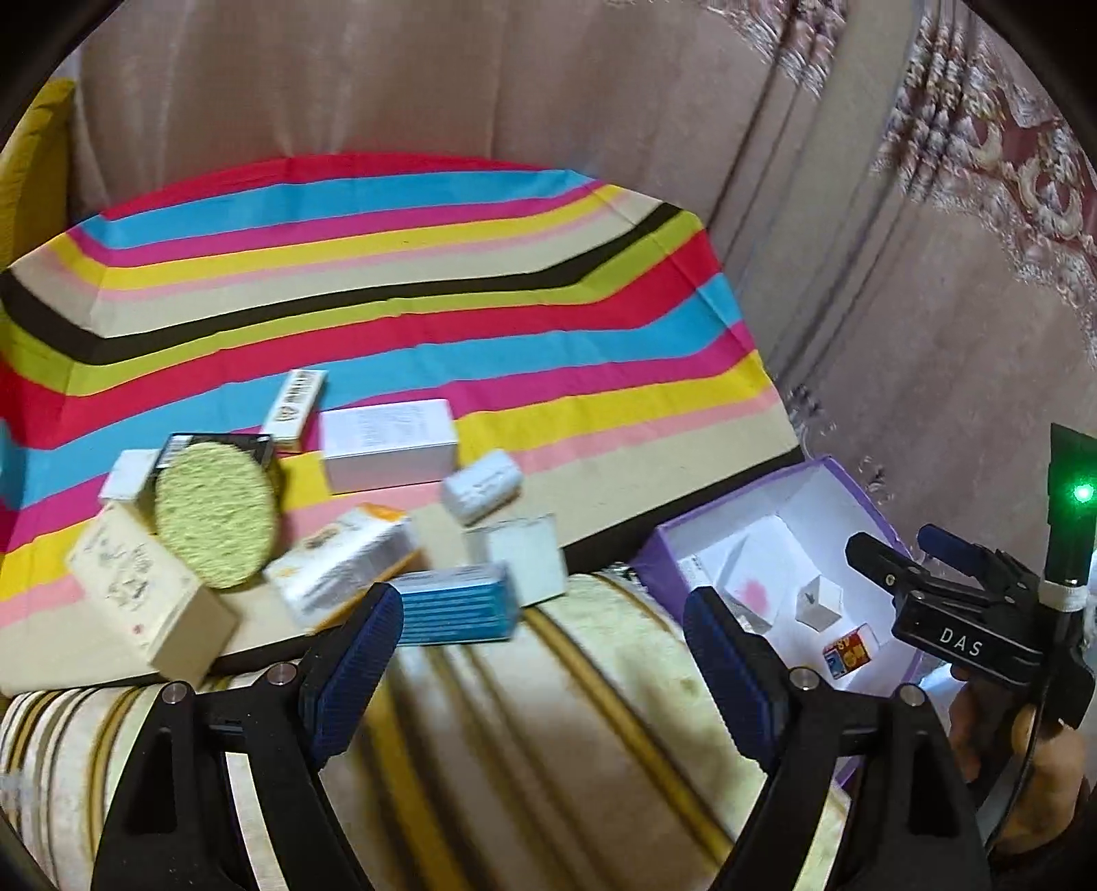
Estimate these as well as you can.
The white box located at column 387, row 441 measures 52 mm across.
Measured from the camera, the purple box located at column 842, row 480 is 391 mm away.
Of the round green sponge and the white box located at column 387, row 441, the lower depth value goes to the round green sponge.
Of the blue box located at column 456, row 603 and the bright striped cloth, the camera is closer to the blue box.
